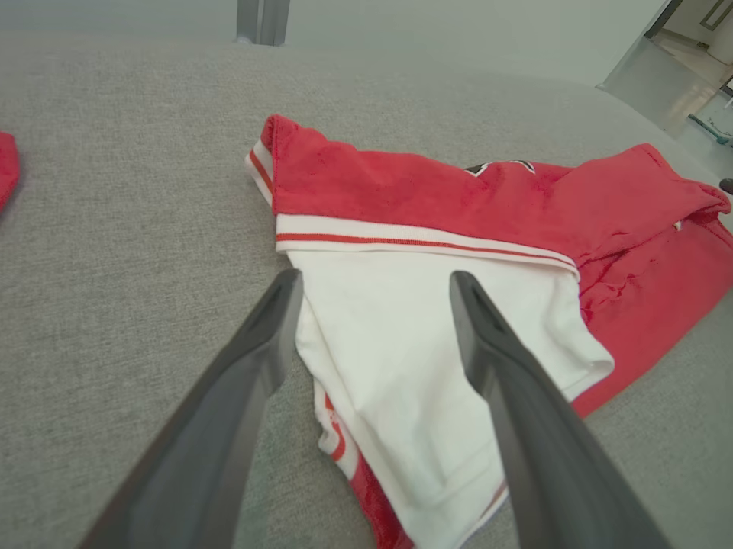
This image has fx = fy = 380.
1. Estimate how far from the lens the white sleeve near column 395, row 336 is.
around 16.1 centimeters
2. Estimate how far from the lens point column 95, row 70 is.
around 23.0 centimeters
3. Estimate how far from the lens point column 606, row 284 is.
around 23.7 centimeters
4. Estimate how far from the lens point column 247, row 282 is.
around 17.1 centimeters
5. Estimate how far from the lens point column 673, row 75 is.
around 278.8 centimeters
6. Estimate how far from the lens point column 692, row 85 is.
around 278.2 centimeters
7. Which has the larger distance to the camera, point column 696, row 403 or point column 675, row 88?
point column 675, row 88
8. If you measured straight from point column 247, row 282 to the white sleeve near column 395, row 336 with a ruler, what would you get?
around 7.2 centimeters
